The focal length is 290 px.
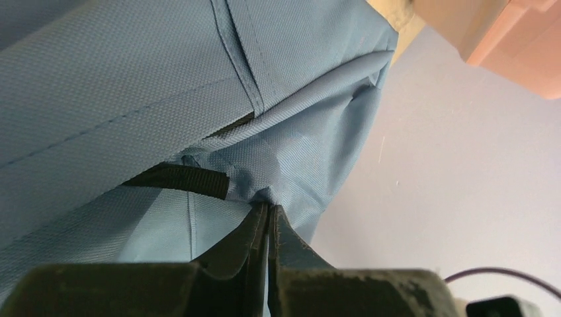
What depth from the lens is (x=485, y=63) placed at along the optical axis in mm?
344

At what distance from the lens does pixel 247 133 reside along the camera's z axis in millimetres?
138

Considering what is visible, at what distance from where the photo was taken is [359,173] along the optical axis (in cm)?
67.8

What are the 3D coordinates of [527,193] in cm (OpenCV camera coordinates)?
(46.1, 6.5, 53.4)

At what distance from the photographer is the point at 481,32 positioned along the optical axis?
0.290 meters

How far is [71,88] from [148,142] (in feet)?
0.096

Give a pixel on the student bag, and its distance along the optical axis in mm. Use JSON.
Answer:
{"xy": [132, 78], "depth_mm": 102}

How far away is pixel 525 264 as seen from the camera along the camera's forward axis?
1.797 ft

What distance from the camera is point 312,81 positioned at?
0.552 feet

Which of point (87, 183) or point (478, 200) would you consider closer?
point (87, 183)

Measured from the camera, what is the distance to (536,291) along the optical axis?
545 mm

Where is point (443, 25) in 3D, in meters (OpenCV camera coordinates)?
(0.196, -0.165, 0.347)

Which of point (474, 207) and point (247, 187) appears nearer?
point (247, 187)

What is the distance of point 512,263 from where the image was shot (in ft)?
1.828

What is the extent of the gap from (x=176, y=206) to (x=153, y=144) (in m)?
0.044

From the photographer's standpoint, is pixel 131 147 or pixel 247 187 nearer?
pixel 131 147

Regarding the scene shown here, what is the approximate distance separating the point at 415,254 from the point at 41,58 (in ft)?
2.329
